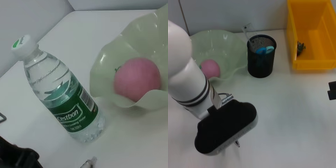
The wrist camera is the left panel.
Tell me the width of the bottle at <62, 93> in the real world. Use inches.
about 2.3 in
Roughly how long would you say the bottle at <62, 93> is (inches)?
about 7.1 in
